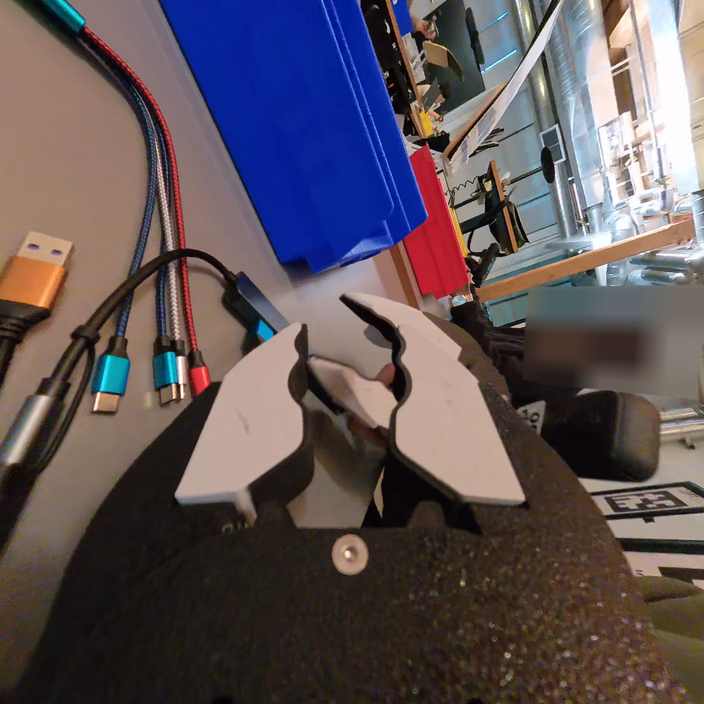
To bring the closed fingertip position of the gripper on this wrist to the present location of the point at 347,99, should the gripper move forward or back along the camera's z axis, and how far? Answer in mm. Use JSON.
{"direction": "forward", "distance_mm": 30}

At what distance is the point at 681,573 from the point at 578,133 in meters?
6.384

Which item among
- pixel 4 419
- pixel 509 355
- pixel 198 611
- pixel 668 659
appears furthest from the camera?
pixel 509 355

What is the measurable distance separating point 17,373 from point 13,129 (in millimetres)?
95

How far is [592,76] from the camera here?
4069 mm

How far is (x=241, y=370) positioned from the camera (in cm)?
9.7

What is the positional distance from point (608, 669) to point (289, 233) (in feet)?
0.796

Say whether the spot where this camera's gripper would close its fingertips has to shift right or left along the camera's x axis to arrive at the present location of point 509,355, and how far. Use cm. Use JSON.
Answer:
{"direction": "right", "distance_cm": 50.3}

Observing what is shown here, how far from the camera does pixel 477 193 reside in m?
2.907

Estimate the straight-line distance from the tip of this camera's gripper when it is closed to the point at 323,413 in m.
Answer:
0.116

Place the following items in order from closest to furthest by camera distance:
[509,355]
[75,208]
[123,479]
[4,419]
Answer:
[123,479] < [4,419] < [75,208] < [509,355]

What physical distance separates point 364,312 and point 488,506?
0.139 metres

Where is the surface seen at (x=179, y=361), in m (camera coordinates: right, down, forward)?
(-0.079, 0.004, 0.136)

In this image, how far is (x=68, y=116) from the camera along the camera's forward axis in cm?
13.0

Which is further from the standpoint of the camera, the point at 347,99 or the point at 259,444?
the point at 347,99

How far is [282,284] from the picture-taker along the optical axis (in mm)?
237

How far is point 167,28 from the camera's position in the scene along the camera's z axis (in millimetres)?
199

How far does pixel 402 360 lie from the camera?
102mm

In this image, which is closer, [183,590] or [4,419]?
[183,590]

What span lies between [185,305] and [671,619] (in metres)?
0.425

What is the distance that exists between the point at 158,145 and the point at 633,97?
20.373 feet

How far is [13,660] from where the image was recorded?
81 mm

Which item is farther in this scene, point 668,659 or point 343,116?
point 668,659

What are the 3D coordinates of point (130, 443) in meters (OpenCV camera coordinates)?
(-0.089, 0.036, 0.118)

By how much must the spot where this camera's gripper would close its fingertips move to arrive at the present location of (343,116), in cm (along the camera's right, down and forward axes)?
(-0.5, -13.1, 3.4)

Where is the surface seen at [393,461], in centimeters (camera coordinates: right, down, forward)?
(1.0, 2.7, 7.3)

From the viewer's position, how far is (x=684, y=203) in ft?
9.517
